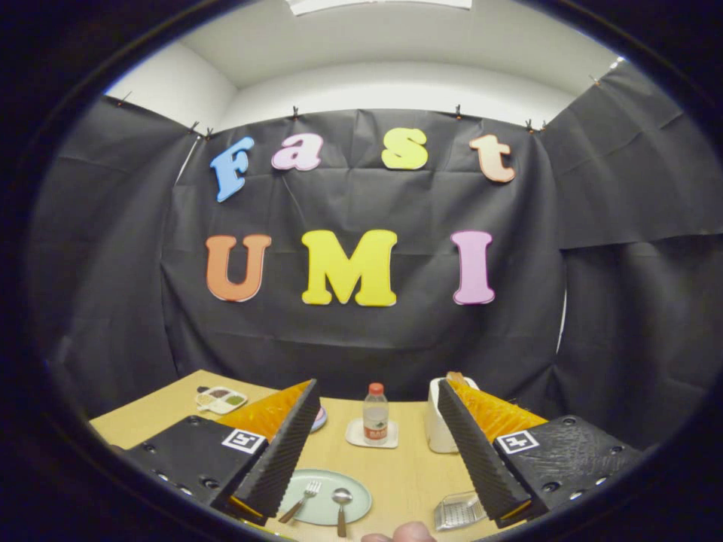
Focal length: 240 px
Query: From the camera, how far is the small bottle at (375, 413) (cm)?
Result: 44.1
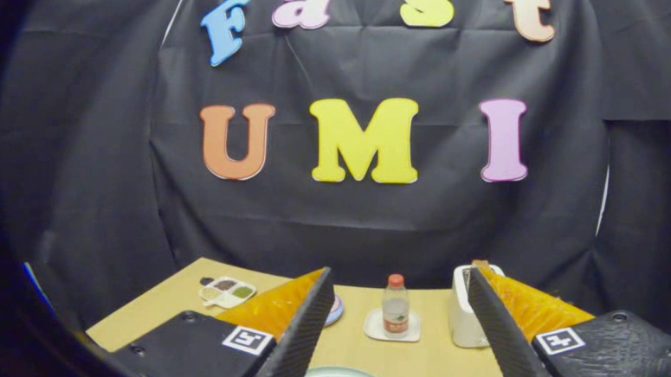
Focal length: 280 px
Query: From the camera, how far is the small bottle at (396, 307) (cm)?
Result: 53.3
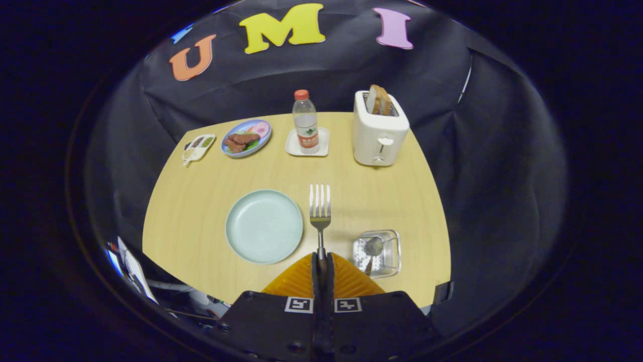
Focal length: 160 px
Query: From the camera, how far is the counter at (201, 221) (cm)?
Result: 36.9
